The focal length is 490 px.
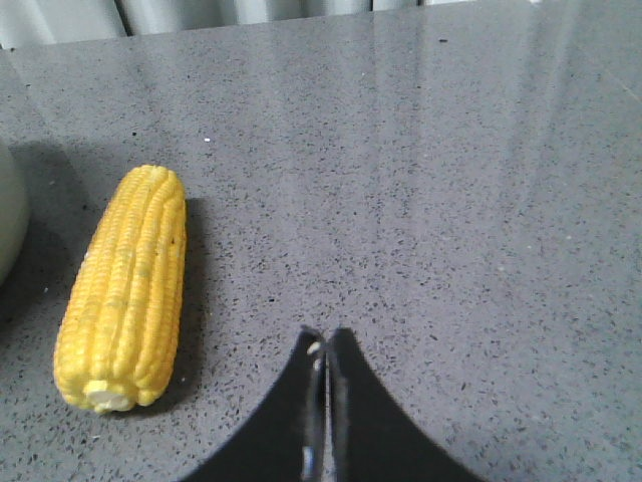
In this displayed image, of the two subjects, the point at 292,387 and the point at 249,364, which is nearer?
the point at 292,387

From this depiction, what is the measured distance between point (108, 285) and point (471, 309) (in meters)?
0.18

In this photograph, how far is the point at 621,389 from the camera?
0.733ft

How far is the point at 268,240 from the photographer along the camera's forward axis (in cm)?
31.2

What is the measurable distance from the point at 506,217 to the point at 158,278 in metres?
0.21

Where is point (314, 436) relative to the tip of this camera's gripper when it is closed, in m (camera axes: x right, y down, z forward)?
(-0.002, 0.000, -0.040)

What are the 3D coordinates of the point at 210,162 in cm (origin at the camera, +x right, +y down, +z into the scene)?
(-8.9, -5.3, 38.2)

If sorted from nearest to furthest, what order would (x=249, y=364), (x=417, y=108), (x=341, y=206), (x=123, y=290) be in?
(x=123, y=290) → (x=249, y=364) → (x=341, y=206) → (x=417, y=108)

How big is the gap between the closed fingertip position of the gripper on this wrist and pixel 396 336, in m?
0.14

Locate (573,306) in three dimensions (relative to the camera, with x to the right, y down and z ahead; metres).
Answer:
(0.130, 0.040, 0.258)

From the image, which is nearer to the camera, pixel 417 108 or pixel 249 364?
pixel 249 364

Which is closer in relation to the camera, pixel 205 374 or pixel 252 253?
pixel 205 374

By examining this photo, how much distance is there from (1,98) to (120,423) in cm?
40.8

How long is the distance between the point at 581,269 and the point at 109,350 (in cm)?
24.4

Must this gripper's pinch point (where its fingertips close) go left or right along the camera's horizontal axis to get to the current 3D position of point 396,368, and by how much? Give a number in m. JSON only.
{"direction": "right", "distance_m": 0.034}

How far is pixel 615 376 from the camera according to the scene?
22.8 cm

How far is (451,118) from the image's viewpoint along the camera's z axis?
403mm

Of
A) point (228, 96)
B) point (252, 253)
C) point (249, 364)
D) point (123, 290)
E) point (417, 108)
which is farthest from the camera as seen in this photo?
point (228, 96)

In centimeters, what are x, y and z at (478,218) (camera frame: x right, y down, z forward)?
(9.8, -0.8, 31.3)

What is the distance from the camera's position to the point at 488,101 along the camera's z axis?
1.376 ft

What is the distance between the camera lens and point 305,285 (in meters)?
0.28

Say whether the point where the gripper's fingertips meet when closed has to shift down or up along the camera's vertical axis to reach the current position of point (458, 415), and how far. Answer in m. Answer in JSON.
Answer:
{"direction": "down", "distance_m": 0.050}

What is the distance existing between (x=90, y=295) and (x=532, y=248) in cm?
23.8

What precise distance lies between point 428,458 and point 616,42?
54.3cm

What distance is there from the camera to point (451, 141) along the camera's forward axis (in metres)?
0.38

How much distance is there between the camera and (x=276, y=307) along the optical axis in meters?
0.27

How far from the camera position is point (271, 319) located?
10.46 inches
